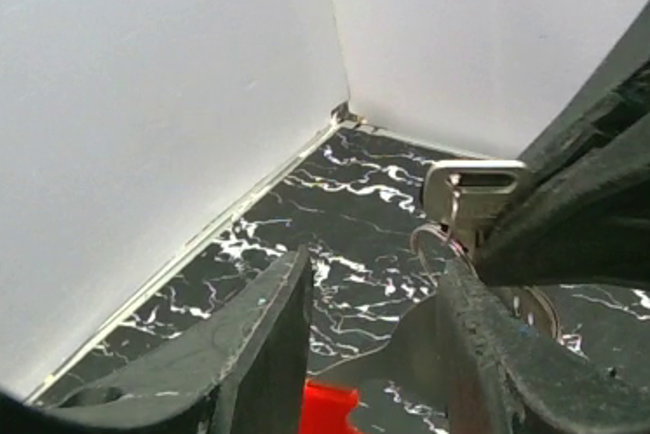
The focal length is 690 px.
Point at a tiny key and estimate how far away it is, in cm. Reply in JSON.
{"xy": [471, 194], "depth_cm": 15.1}
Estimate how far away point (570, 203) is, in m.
0.14
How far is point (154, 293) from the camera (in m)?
0.73
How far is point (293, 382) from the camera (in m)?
0.12
